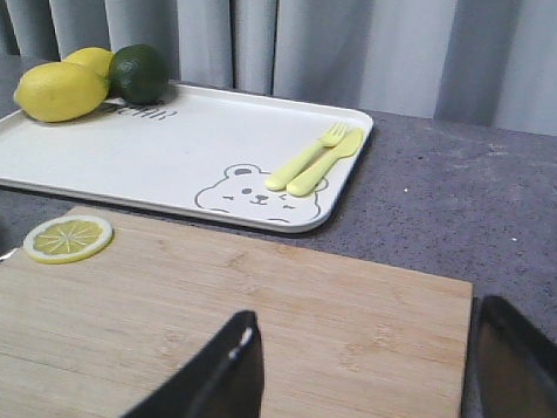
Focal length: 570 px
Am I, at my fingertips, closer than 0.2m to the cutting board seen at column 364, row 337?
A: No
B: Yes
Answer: A
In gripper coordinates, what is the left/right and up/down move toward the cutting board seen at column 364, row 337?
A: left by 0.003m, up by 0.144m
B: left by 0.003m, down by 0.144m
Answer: B
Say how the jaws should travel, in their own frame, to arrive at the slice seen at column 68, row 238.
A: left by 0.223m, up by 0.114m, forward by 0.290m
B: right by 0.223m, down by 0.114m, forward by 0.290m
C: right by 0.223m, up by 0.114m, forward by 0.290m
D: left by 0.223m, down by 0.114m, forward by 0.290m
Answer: D
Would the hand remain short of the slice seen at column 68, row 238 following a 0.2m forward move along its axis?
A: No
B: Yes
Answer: B
